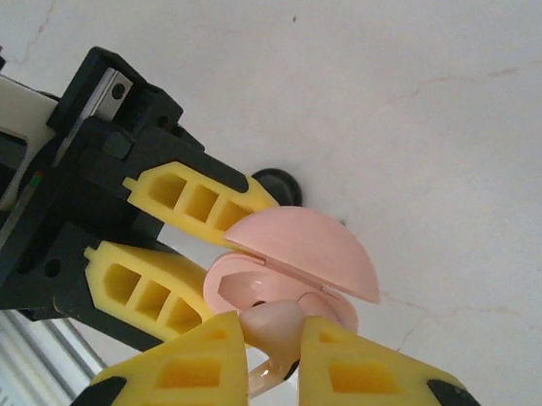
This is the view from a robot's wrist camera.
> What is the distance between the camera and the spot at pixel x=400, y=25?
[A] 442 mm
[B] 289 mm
B
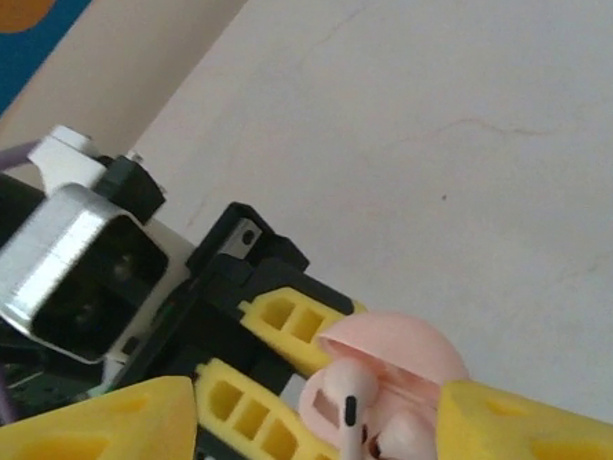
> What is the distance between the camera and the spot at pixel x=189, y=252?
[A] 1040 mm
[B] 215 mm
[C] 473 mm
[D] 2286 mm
B
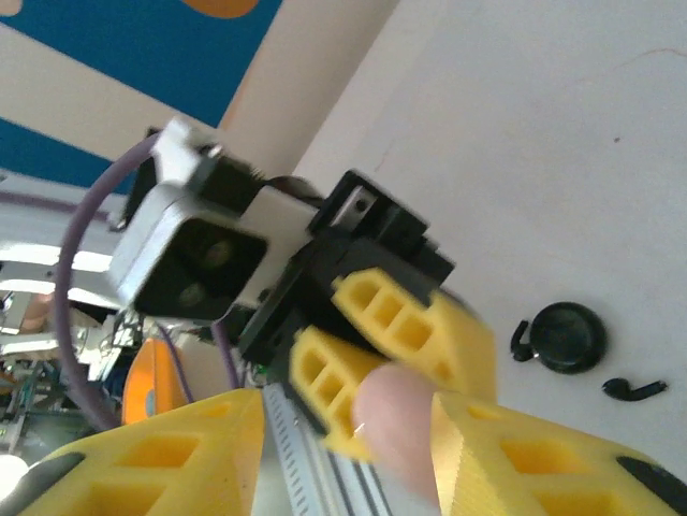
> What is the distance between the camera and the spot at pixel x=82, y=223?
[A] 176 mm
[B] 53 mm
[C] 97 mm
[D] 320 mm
A
